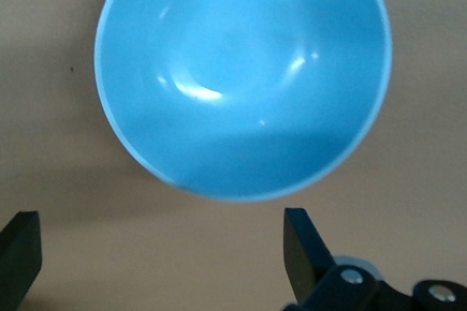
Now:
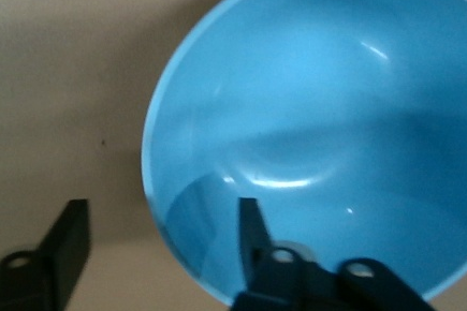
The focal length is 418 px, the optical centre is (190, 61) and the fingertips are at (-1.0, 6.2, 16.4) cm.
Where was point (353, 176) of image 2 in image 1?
[265, 88]
